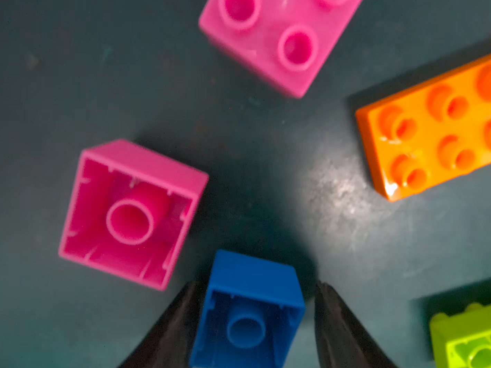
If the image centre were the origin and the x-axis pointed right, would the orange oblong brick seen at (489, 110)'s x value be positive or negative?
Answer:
positive
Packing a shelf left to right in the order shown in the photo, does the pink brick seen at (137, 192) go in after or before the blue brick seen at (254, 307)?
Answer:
before
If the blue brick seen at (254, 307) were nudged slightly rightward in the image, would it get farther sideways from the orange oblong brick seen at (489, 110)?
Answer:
no
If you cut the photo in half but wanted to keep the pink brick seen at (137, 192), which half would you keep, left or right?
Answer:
left
